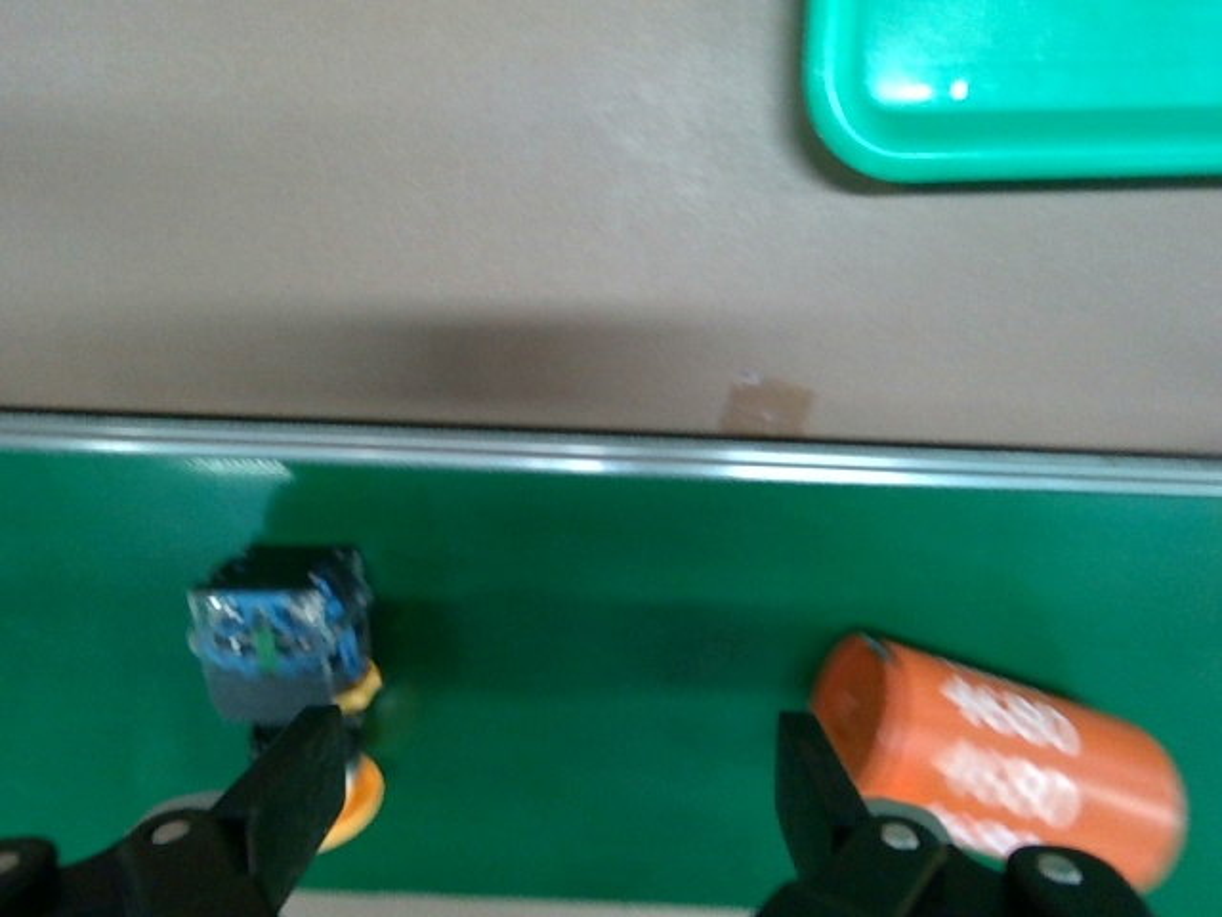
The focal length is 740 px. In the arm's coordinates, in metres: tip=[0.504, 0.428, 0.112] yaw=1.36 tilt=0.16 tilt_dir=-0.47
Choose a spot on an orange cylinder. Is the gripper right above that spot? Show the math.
Orange cylinder: pixel (995, 763)
Spot straight below the gripper: (584, 613)
Offset right in the image ≈ 0.115 m
Offset up in the image ≈ -0.035 m
Image right, in the arm's axes = (cos(yaw), sin(yaw)) = (cos(1.36), sin(1.36)) = (0.209, 0.978)
Image up, in the arm's axes = (-sin(yaw), cos(yaw)) = (-0.978, 0.209)
Move = offset right · image right + offset up · image up = 0.115 · (0.209, 0.978) + (-0.035) · (-0.978, 0.209) = (0.058, 0.105) m
Goal = tip + move = (0.504, 0.428) + (0.058, 0.105) = (0.562, 0.533) m
Length of the move = √(0.058² + 0.105²) = 0.120 m
Lined up (within 0.02 m)? 0.120 ≥ 0.02, so no
